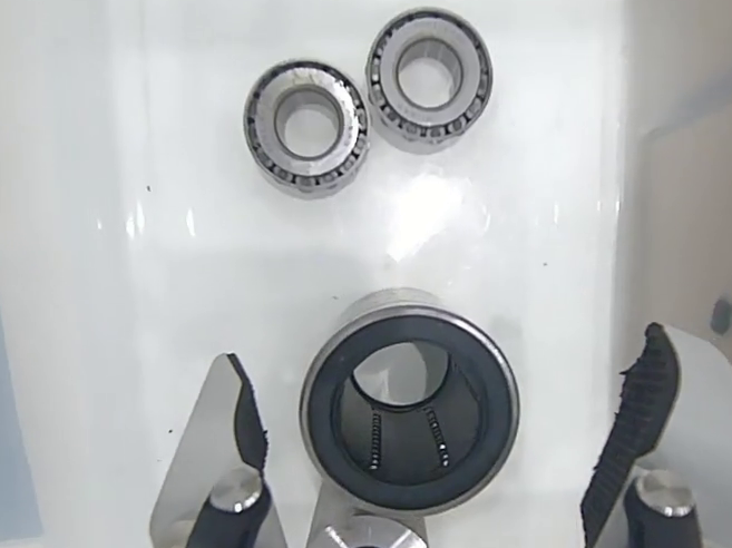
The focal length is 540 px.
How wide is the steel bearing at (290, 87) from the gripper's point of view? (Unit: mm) approximately 37 millimetres
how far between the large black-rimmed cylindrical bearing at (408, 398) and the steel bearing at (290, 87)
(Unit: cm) approximately 10.6 centimetres
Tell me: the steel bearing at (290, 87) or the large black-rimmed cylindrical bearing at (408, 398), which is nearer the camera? the steel bearing
